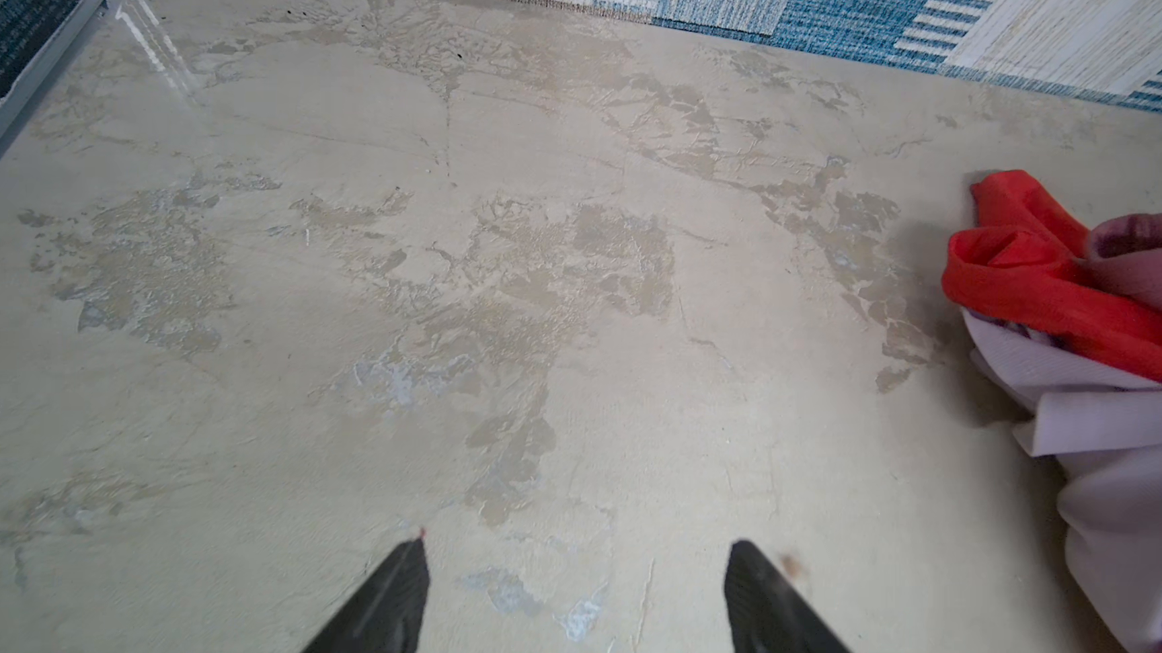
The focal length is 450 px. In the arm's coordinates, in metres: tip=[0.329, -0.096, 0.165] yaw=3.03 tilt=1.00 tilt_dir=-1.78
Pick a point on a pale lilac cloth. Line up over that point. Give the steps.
Pale lilac cloth: at (1108, 410)
Spot straight below the gripper: (521, 583)
Gap right in the picture ≈ 0.306 m
Gap up in the picture ≈ 0.074 m
Picture right, in the arm's axes = (cos(yaw), sin(yaw)) = (cos(3.03), sin(3.03)) = (-0.994, 0.111)
Picture up, in the arm's axes = (-sin(yaw), cos(yaw)) = (-0.111, -0.994)
Move = gap right × picture right + gap up × picture up = 0.306 × (-0.994, 0.111) + 0.074 × (-0.111, -0.994) = (-0.312, -0.040) m
New position = tip + move = (0.329, -0.096) + (-0.312, -0.040) = (0.017, -0.136) m
Distance to move = √((-0.312)² + (-0.040)²) = 0.315 m
Already lined up (within 0.02 m)? 0.315 ≥ 0.02, so no
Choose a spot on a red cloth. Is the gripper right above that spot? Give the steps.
Red cloth: at (1019, 276)
Spot straight below the gripper: (521, 583)
Gap right in the picture ≈ 0.284 m
Gap up in the picture ≈ 0.148 m
Picture right, in the arm's axes = (cos(yaw), sin(yaw)) = (cos(3.03), sin(3.03)) = (-0.994, 0.111)
Picture up, in the arm's axes = (-sin(yaw), cos(yaw)) = (-0.111, -0.994)
Move = gap right × picture right + gap up × picture up = 0.284 × (-0.994, 0.111) + 0.148 × (-0.111, -0.994) = (-0.299, -0.116) m
New position = tip + move = (0.329, -0.096) + (-0.299, -0.116) = (0.030, -0.212) m
Distance to move = √((-0.299)² + (-0.116)²) = 0.321 m
Lined up (within 0.02 m)? 0.321 ≥ 0.02, so no
